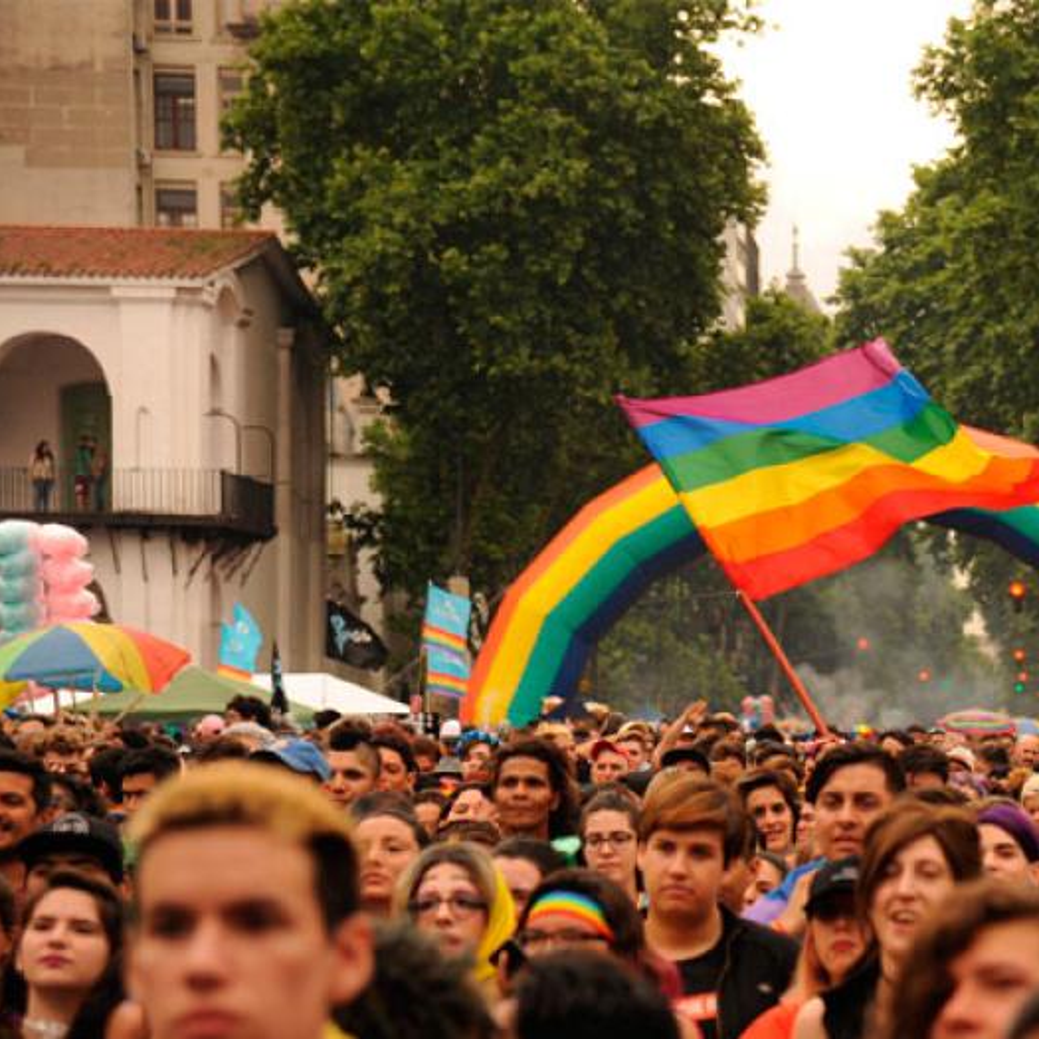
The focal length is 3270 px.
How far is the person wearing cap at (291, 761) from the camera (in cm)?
1466.4
